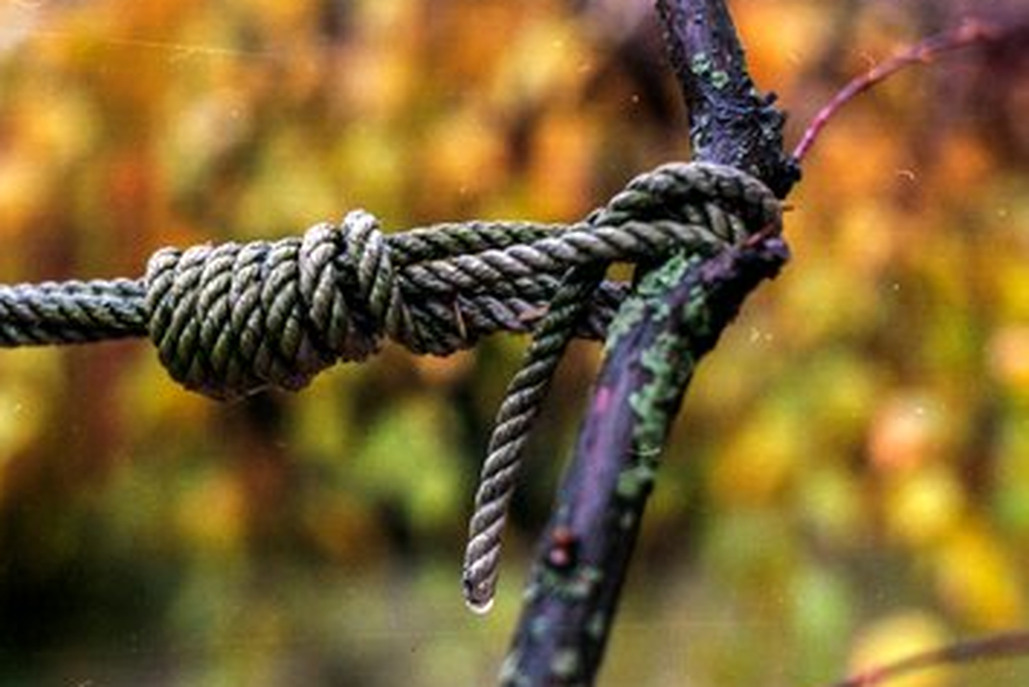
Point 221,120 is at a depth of 1011 mm.
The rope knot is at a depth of 512 mm.
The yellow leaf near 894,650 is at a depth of 1038 mm.
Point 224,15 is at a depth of 1016 mm.
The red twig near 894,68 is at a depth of 482 mm.
